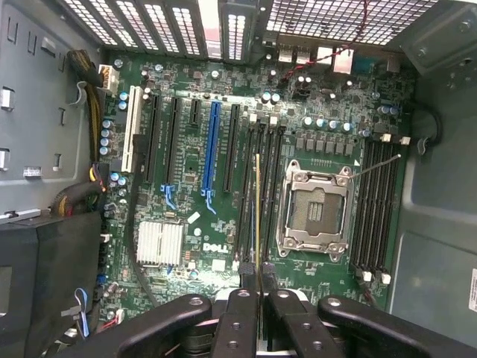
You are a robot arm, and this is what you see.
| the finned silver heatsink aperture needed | 4.5 cm. |
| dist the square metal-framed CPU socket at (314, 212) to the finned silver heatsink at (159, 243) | 16.4 cm. |
